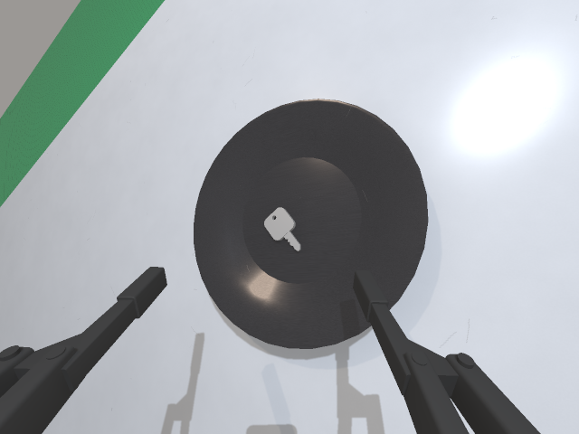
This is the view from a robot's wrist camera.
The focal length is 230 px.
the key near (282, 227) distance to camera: 19.7 cm
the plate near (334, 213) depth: 18.3 cm
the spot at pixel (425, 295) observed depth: 15.2 cm
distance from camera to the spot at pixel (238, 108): 25.4 cm
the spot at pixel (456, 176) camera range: 15.7 cm
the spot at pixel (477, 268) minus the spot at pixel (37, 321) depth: -21.0 cm
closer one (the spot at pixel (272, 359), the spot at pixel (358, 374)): The spot at pixel (358, 374)
